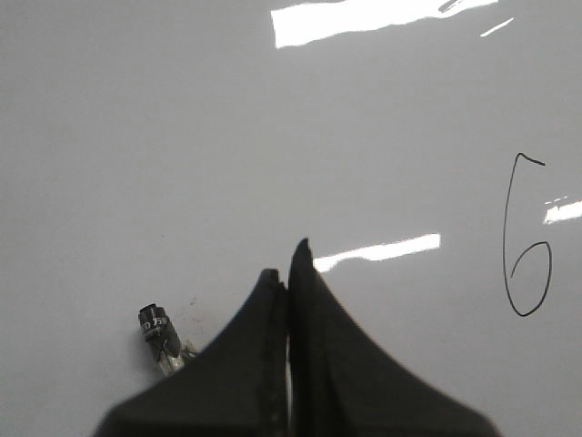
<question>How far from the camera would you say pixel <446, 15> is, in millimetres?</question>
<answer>422</answer>
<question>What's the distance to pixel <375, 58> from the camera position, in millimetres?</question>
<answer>413</answer>
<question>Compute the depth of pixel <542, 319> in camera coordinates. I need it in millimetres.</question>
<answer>373</answer>
